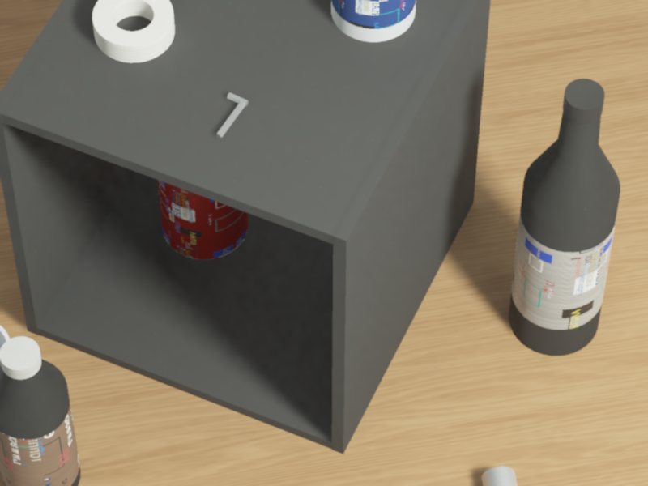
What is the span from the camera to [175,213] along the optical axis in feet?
6.791

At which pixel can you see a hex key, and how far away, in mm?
(233, 114), 1836 mm

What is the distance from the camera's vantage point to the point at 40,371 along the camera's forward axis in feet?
6.153

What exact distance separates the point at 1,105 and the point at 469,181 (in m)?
0.455

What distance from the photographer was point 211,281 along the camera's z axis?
2105 millimetres

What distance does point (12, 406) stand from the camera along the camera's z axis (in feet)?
6.164

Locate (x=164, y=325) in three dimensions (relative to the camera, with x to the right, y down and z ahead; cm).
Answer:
(-13.4, 6.9, 207.9)

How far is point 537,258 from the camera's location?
6.476 ft

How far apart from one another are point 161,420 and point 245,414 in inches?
2.70

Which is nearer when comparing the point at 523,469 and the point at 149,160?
the point at 149,160

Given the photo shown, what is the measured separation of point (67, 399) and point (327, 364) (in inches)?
9.87

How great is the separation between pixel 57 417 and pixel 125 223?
0.940 feet

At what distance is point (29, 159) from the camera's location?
1.928 metres

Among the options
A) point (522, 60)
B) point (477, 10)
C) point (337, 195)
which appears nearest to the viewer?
point (337, 195)

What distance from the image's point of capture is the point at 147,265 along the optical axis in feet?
6.937

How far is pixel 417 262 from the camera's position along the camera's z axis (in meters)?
2.031

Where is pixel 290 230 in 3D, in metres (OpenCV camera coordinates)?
(-0.029, -0.011, 2.136)

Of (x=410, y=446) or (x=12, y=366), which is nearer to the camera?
(x=12, y=366)
